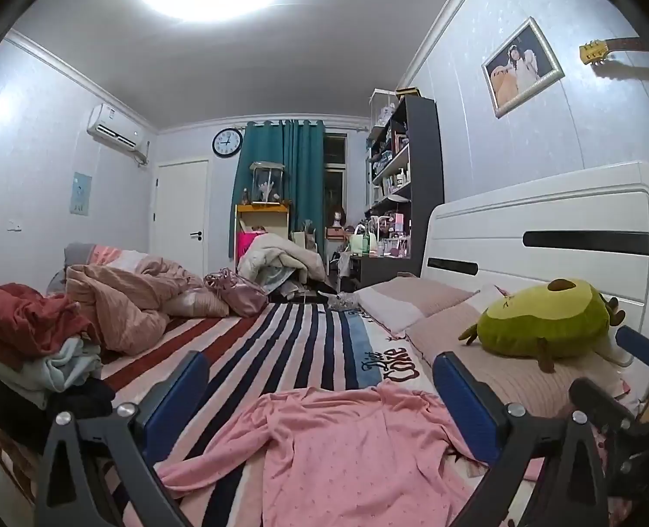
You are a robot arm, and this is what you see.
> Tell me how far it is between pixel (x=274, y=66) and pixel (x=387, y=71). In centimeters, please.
~110.9 cm
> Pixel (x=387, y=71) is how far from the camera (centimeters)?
~209.0 cm
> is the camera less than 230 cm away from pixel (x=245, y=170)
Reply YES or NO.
NO
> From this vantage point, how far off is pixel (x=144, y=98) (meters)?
~2.139 m
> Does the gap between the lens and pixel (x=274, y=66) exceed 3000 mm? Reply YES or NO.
NO
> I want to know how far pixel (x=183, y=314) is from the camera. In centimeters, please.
~104.9 cm
